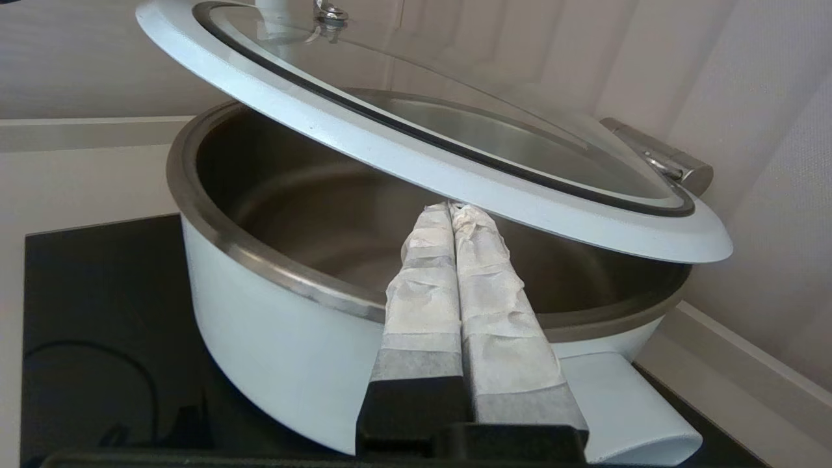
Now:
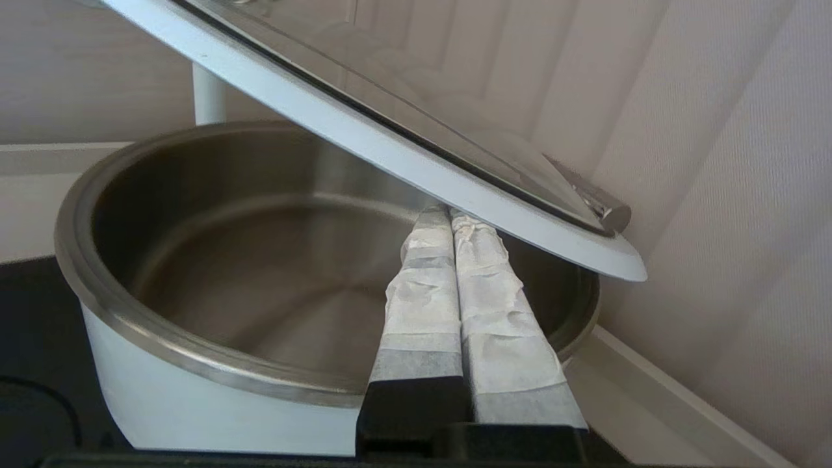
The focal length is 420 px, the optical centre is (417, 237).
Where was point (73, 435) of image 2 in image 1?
[183, 371]
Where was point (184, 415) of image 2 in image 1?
[301, 344]
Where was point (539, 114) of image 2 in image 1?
[609, 78]
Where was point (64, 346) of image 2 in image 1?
[164, 294]
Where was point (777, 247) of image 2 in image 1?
out of view
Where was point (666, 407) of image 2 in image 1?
[746, 374]
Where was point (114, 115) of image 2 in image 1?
[184, 89]
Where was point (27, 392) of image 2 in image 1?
[140, 331]
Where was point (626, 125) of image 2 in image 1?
[708, 84]
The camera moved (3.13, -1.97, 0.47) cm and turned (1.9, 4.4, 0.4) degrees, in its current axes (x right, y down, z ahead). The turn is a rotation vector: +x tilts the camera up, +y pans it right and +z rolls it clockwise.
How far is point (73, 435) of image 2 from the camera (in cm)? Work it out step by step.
In image 1: (183, 371)
Lens distortion: small
Corrected for the turn = (183, 371) rotated by (-1.9, -4.4, -0.4) degrees = (137, 395)
Parallax in x = 137 - 73 = 64 px
Pixels from centre = 137 - 417 = -280 px
Depth = (focal length * move right - pixels from centre * move ahead) / parallax = (420 * 3.13 - (-280) * 0.47) / 64 = (1314.6 - (-131.6)) / 64 = 1446.2 / 64 = 22.6 cm
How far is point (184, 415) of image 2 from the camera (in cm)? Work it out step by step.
In image 1: (301, 344)
Lens distortion: small
Corrected for the turn = (301, 344) rotated by (-1.9, -4.4, -0.4) degrees = (265, 363)
Parallax in x = 265 - 184 = 81 px
Pixels from centre = 265 - 417 = -152 px
Depth = (focal length * move right - pixels from centre * move ahead) / parallax = (420 * 3.13 - (-152) * 0.47) / 81 = (1314.6 - (-71.44)) / 81 = 1386.04 / 81 = 17.1 cm
